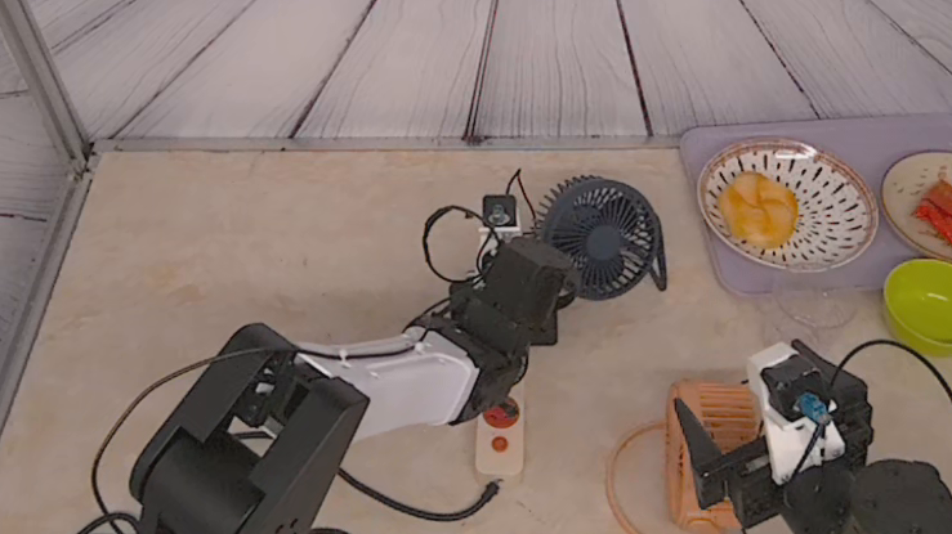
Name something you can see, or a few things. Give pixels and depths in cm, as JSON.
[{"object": "plate with red food", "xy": [948, 206], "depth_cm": 113.1}, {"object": "green bowl", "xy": [933, 306], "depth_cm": 104.0}, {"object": "purple tray mat", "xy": [881, 255], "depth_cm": 108.7}, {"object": "patterned bowl with yellow food", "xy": [790, 205], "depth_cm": 113.2}]
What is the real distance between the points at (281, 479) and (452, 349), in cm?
23.1
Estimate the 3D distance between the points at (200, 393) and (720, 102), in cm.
84.4
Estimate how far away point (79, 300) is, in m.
1.10
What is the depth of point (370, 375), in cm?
61.4
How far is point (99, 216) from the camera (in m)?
1.18
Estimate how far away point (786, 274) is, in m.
1.10
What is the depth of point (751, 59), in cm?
117.5
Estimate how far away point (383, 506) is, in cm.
92.0
